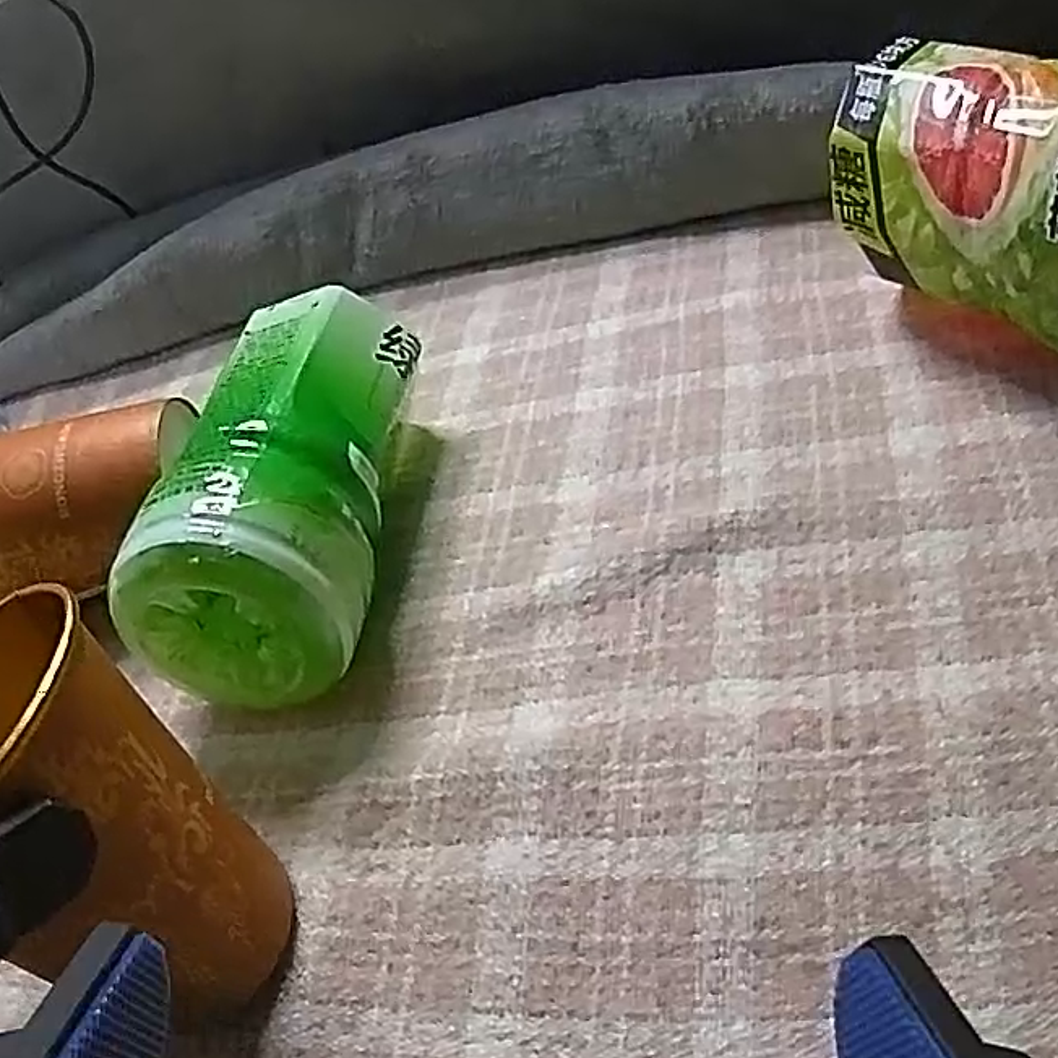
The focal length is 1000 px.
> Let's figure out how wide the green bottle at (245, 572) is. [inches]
~2.2 in.
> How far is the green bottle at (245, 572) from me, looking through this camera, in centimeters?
~22.5 cm.
